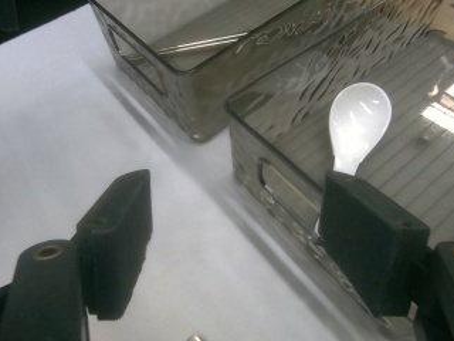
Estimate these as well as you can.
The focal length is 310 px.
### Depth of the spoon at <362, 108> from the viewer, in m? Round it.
about 0.23 metres

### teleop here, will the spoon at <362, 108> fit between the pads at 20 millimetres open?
no

